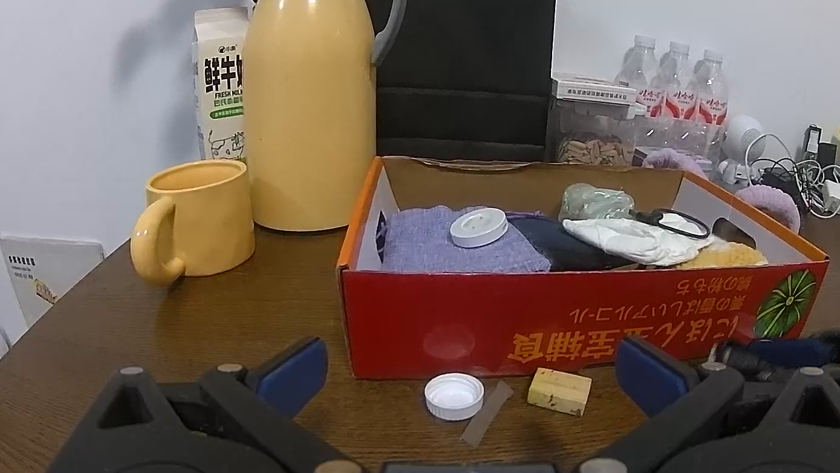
In the camera view, does sliding the yellow thermos jug toward the small white cap seen at column 453, row 396 mean moving it right or left?
=> right
If a ripple spread out evenly in all directions from the camera, which object would it pass second, the small white cap seen at column 453, row 396 or the yellow thermos jug?
=> the yellow thermos jug
Of the two ends of the x-interval covering the small white cap seen at column 453, row 396 and the yellow thermos jug, which, left or right, is set by the small white cap seen at column 453, row 396?
=> right
If the ratio of the length of the yellow thermos jug to the length of the small white cap seen at column 453, row 396 were reported as greater than 1, would that be an error?
=> no
The small white cap seen at column 453, row 396 is bigger than the yellow thermos jug in real life: false or true?
=> false
To bring the camera into contact with one of the small white cap seen at column 453, row 396 or the yellow thermos jug, which needs more travel?
=> the yellow thermos jug
